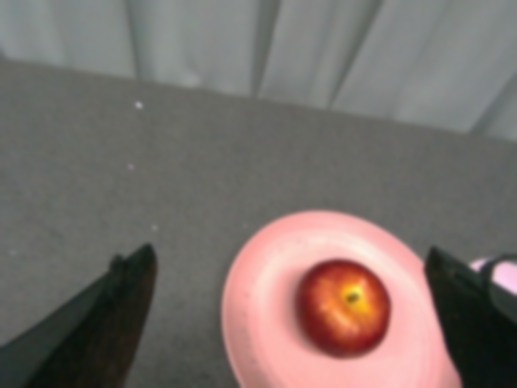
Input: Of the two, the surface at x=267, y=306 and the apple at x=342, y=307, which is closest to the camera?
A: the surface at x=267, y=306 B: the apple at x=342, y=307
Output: B
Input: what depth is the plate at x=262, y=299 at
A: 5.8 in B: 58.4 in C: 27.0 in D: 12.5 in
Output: D
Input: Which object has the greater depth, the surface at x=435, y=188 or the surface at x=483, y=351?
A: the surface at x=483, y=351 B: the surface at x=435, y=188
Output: B
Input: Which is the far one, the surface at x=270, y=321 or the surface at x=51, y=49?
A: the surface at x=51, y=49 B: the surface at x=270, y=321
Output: A
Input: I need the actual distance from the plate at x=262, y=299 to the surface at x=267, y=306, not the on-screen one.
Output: 0.3 in
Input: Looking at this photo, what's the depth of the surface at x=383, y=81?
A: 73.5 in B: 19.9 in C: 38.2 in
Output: B
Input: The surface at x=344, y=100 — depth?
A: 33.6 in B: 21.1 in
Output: B
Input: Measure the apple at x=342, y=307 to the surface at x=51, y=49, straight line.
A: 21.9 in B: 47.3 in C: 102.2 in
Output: A
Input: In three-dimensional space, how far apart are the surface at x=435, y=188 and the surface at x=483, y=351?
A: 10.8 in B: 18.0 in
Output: B
